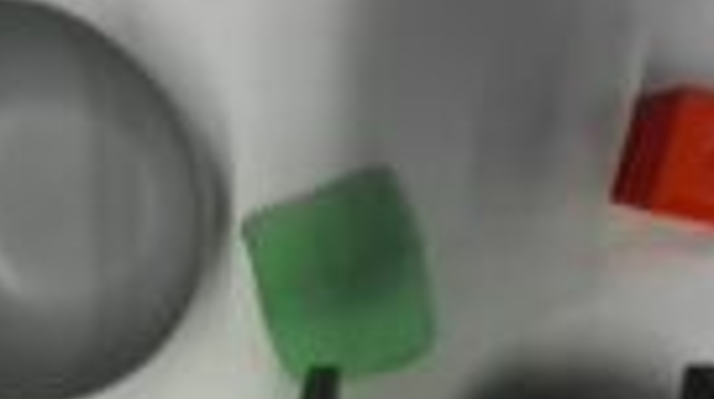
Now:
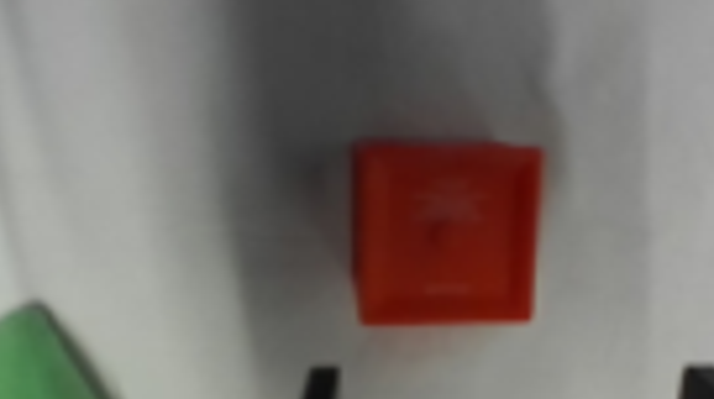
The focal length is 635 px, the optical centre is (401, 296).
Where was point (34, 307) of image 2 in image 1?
[383, 169]
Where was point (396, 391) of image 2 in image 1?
[616, 290]
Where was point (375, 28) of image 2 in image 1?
[672, 20]
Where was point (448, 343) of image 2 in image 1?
[664, 262]
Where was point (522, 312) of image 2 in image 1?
out of view
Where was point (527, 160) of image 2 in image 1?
out of view
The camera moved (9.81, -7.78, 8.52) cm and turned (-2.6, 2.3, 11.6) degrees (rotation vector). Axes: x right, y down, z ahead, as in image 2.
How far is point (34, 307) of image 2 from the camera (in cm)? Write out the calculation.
In image 1: (383, 169)
Lens distortion: small
With the camera's turn undone = (383, 169) rotated by (2.6, -2.3, -11.6) degrees = (329, 147)
Shift in x = 329 - 34 = 295 px
Pixels from centre = 329 - 401 = -72 px
Depth = (focal length · move right - pixels from centre · move ahead) / shift = (635 · 9.81 - (-72) · 8.52) / 295 = (6229.35 - (-613.44)) / 295 = 6842.79 / 295 = 23.2 cm
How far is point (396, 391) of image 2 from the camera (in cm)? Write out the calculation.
In image 1: (616, 290)
Lens distortion: small
With the camera's turn undone = (616, 290) rotated by (2.6, -2.3, -11.6) degrees = (580, 221)
Shift in x = 580 - 396 = 184 px
Pixels from centre = 580 - 401 = 179 px
Depth = (focal length · move right - pixels from centre · move ahead) / shift = (635 · 9.81 - 179 · 8.52) / 184 = (6229.35 - 1525.08) / 184 = 4704.27 / 184 = 25.6 cm
